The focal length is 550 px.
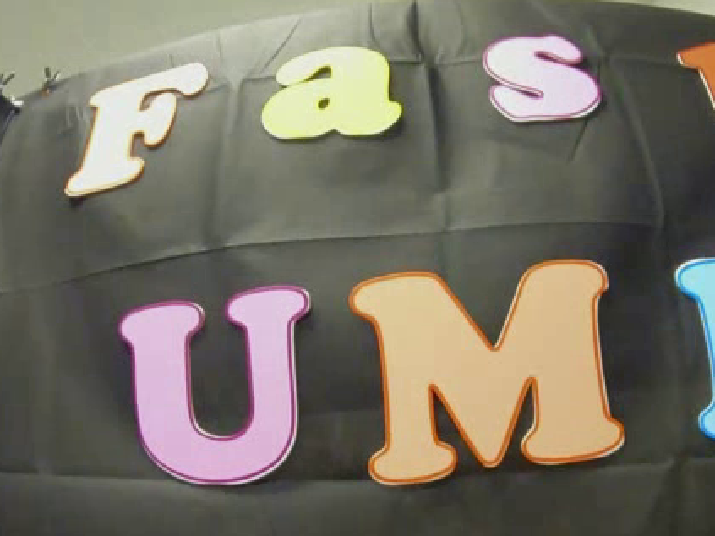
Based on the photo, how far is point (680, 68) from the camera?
78.0 cm

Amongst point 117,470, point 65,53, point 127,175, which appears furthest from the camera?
point 65,53

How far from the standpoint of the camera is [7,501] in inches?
26.23

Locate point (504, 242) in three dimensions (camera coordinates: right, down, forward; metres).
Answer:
(0.193, -0.044, 0.696)

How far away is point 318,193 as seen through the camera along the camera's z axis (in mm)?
784

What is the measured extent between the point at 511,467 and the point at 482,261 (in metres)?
0.301

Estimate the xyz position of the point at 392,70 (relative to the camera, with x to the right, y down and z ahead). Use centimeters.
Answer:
(5.4, -38.8, 85.8)

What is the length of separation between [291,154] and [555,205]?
401mm

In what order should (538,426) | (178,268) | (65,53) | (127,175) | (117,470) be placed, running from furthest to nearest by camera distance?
(65,53), (127,175), (178,268), (117,470), (538,426)

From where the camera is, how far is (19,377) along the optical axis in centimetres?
75.9

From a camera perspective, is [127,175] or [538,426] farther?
[127,175]

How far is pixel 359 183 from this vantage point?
2.554 ft

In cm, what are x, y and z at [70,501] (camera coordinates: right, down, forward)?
(-44.7, 36.9, 65.4)

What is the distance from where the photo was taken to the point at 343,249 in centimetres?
73.3

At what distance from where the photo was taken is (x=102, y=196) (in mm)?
880

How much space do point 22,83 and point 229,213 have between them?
83.6 centimetres

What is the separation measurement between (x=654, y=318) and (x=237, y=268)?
1.892ft

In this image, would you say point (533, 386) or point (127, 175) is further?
point (127, 175)

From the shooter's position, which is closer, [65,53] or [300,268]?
[300,268]

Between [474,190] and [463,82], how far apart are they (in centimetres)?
24.4

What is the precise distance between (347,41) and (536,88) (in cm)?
35.1

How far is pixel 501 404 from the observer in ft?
1.998

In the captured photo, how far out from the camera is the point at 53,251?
854mm
